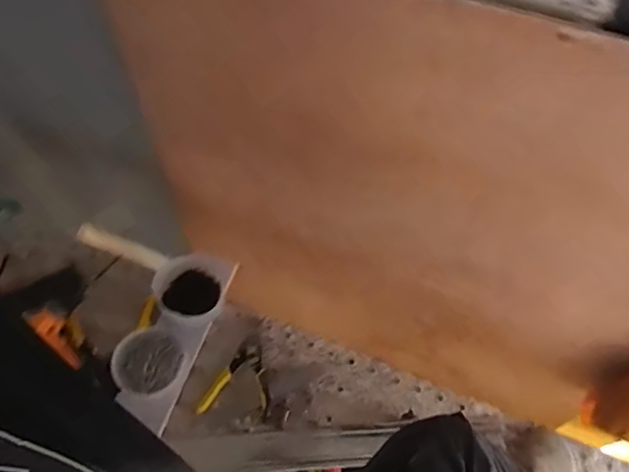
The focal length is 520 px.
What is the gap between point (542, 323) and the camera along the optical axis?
3.896 ft

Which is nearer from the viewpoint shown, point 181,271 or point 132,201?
point 181,271

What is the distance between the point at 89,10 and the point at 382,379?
918 mm

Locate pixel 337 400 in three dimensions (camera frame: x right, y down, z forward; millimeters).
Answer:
(52, 364, 1150)

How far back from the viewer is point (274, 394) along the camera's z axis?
1.146m

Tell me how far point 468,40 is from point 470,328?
82.4 centimetres

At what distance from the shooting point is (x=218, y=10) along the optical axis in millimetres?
706

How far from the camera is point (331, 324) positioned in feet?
5.092

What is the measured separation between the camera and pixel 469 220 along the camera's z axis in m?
0.968

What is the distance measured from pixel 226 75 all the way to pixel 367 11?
0.753 feet

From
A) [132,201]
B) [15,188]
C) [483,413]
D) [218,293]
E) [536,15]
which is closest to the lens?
[536,15]

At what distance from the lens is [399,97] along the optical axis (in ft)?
2.713

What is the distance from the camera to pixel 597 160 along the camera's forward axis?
0.786m

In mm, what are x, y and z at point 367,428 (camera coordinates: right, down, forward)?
(102, 376, 1012)

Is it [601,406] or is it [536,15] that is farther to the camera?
[601,406]

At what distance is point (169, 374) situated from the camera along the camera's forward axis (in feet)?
3.721

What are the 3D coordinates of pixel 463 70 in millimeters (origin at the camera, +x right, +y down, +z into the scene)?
(213, -237, 741)

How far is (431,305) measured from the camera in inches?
51.30

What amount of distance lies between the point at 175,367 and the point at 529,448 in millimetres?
765

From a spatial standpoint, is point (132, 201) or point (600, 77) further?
point (132, 201)

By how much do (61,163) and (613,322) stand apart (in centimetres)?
141.1

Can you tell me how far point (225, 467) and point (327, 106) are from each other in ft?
2.320

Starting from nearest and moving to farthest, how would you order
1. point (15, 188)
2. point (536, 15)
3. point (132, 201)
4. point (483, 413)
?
point (536, 15) → point (483, 413) → point (15, 188) → point (132, 201)
